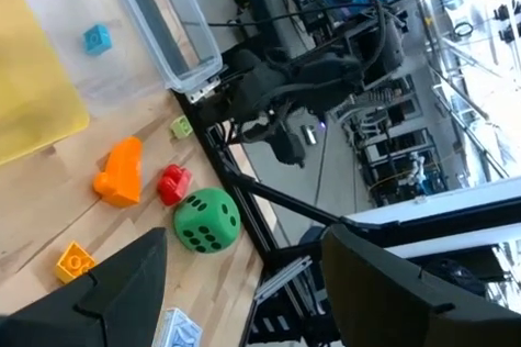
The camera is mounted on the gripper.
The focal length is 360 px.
From the camera's view, is the claim 'the small blue block located at (97, 36) is not left of the green die located at (206, 214)' mistaken? Format: JSON
Answer: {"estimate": "yes"}
Packing a shelf left to right in the order shown in the photo, does the small blue block located at (97, 36) go in before or after the green block located at (180, 125)? Format: JSON
Answer: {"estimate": "before"}
Gust hitting the green block located at (180, 125) on its centre-facing side: would it move right or left in the photo? Format: JSON
Answer: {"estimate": "left"}
Would recording the width of the small blue block located at (97, 36) in place of the width of the green die located at (206, 214) overestimate or underestimate the true width of the green die located at (206, 214)? Format: JSON
Answer: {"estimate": "underestimate"}
